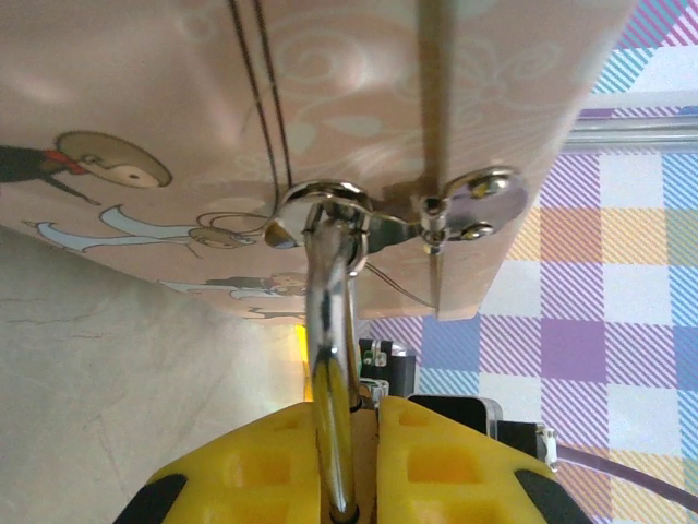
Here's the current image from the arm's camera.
The camera sees the point at <169, 324> at a depth of 6.1 inches.
The distance from the camera to the point at <253, 211> is 3.1 inches.
Between the point at <286, 392> and the point at <167, 321>, the one that lies farther from the camera is the point at <286, 392>.
